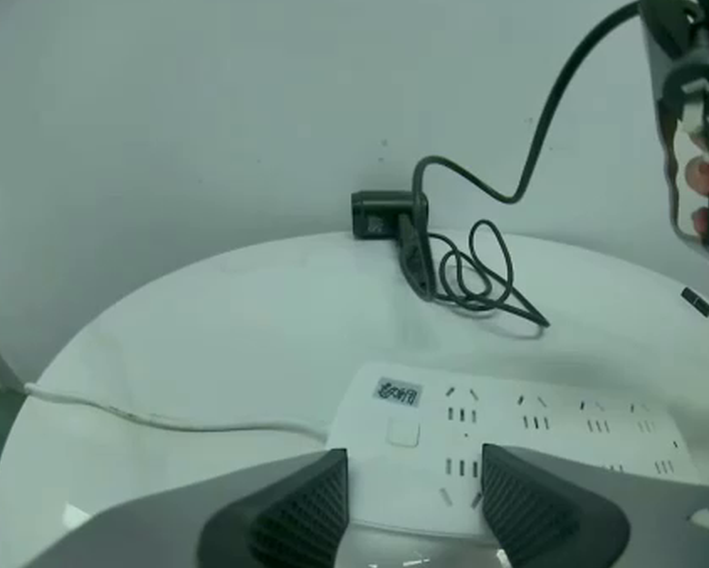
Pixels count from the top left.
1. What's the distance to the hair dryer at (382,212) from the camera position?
374 millimeters.
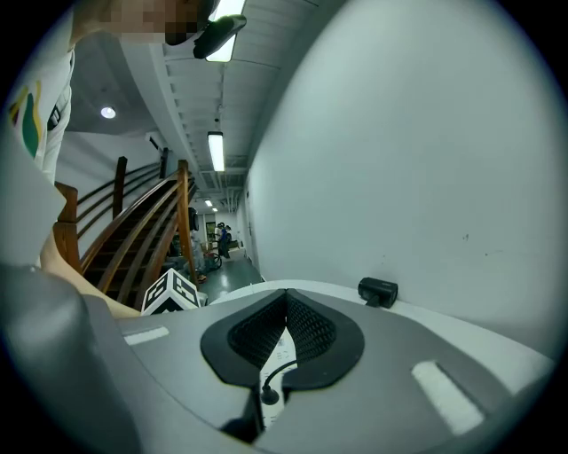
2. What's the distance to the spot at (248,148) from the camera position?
2327 millimeters.
